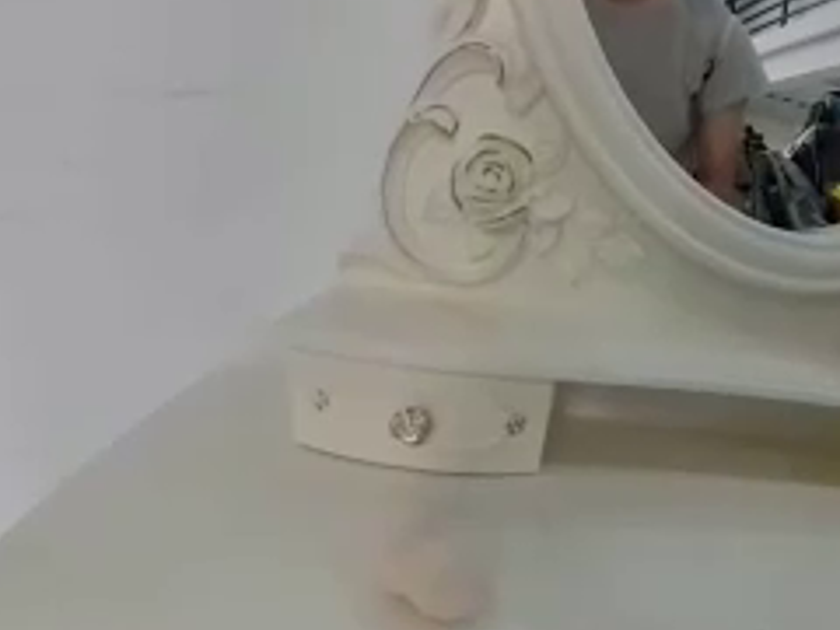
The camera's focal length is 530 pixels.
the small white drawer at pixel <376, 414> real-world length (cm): 17
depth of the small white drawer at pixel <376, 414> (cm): 33
